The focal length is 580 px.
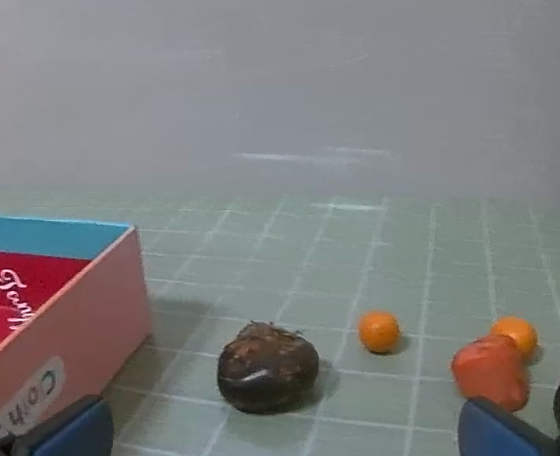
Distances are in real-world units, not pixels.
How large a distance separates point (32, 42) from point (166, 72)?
16.3 cm

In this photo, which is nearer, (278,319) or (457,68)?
(278,319)

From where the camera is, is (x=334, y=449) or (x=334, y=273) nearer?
(x=334, y=449)

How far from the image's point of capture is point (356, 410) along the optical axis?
22.3cm

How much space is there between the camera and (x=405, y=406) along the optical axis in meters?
0.22

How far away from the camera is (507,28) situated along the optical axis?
41.9cm

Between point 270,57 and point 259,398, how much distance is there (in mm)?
341

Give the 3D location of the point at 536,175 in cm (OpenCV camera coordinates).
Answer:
(21.2, -4.6, 45.1)

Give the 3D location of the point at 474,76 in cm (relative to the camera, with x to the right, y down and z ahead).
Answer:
(15.5, -12.3, 44.0)

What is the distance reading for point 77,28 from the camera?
52.8cm

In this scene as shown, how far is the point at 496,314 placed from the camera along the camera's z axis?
0.28 metres

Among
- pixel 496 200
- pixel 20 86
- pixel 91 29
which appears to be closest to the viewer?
pixel 496 200

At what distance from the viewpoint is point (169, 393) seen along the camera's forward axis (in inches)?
9.47

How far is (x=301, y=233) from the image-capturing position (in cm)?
39.1

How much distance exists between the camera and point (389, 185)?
0.49 metres

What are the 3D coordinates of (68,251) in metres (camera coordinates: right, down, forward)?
(-0.105, 0.011, 0.277)

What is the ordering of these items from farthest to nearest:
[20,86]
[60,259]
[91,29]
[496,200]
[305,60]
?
[20,86], [91,29], [305,60], [496,200], [60,259]

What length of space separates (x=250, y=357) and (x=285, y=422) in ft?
0.10

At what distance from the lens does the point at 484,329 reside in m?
0.27

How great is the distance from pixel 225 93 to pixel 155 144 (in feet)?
0.29

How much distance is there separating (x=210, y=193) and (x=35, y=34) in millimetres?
270

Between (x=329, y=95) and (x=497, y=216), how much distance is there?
17.4cm

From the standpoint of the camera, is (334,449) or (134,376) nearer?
(334,449)
